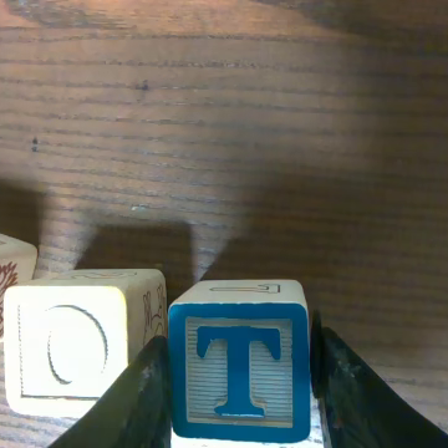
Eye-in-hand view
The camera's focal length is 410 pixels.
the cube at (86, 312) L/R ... Left.
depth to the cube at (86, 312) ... 9 centimeters.
